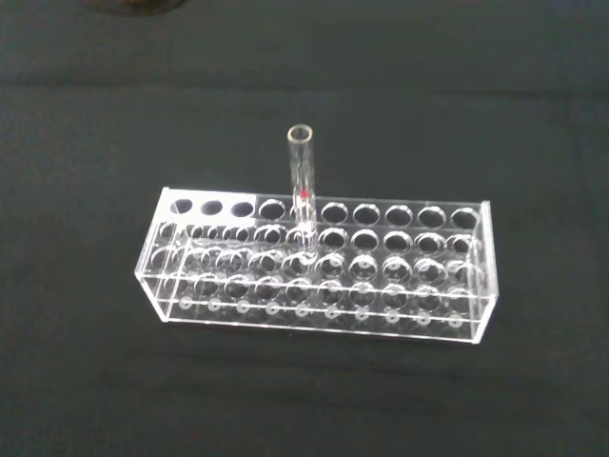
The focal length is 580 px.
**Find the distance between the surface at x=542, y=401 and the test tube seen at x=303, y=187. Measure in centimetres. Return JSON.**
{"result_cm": 22.8}

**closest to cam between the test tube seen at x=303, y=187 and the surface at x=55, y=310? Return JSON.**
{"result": "test tube seen at x=303, y=187"}

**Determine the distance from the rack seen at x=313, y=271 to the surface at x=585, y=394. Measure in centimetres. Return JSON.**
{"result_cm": 21.1}

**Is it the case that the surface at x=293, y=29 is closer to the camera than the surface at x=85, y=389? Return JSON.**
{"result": false}

